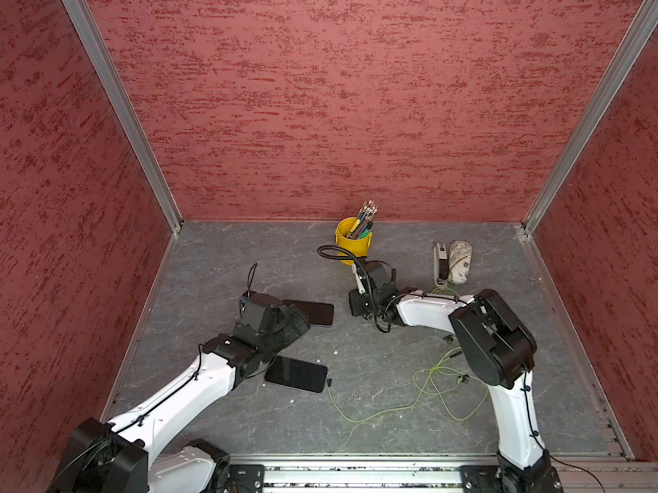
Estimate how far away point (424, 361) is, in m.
0.932
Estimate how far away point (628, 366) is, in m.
0.864
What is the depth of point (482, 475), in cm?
75.4
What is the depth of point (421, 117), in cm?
97.4
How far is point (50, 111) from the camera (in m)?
0.722
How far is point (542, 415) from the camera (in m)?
0.860
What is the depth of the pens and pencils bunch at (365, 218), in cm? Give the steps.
Endpoints: (357, 237), (373, 200)
Physical span ~ 11.5 cm
Span in pixels = sqrt((373 - 357)**2 + (237 - 200)**2) = 40 px
Focal length ~ 370 px
Distance from the camera = focal length * physical span / span in pixels = 370 * 11.5 / 40 = 106.4 cm
